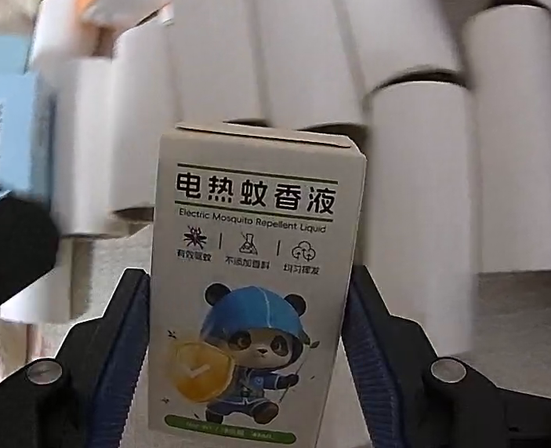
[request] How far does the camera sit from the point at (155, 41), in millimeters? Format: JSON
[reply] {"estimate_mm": 206}
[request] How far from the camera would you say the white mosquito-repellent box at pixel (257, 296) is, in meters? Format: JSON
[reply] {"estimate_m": 0.11}
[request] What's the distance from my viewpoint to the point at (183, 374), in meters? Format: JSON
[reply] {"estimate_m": 0.12}
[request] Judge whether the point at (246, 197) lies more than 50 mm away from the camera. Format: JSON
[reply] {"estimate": true}
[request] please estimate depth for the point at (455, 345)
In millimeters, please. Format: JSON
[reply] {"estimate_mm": 152}
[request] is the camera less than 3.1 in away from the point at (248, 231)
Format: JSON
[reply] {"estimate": false}
